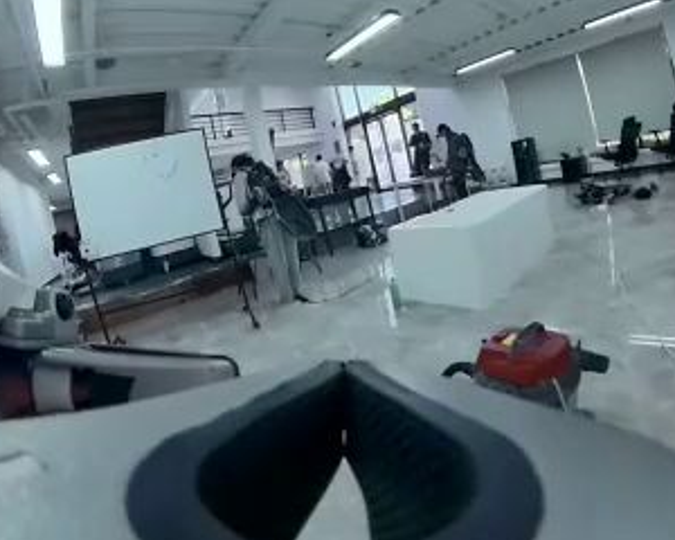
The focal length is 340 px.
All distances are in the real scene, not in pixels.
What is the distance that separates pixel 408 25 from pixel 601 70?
3.435 meters

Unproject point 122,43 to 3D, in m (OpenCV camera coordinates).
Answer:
(-2.237, -2.164, 2.602)

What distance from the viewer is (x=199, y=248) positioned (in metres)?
4.777

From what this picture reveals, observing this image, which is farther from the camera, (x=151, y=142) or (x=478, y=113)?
(x=478, y=113)

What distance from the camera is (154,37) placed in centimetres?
267.9

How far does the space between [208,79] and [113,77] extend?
3.752ft

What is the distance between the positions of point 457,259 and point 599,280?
0.983 meters

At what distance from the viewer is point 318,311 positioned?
111.17 inches

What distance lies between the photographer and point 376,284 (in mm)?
3116

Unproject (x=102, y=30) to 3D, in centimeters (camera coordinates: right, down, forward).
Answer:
(-225.2, -209.4, 227.7)

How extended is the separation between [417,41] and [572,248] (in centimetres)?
366.8

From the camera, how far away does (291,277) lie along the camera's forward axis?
125.04 inches

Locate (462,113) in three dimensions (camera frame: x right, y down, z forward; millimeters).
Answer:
(2058, -2495, 4891)

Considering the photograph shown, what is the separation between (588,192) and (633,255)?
7.608 feet

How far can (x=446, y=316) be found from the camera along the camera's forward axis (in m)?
2.175

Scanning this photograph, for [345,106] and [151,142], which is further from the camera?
[345,106]

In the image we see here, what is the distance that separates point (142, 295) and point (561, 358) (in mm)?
3928

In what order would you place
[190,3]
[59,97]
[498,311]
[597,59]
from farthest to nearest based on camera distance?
[597,59] > [59,97] > [190,3] > [498,311]

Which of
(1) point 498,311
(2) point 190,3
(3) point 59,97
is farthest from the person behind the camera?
(3) point 59,97

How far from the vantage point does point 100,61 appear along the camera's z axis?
238.0cm

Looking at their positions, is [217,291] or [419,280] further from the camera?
[217,291]

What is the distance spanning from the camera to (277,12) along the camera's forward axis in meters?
2.570

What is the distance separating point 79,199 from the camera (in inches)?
91.03
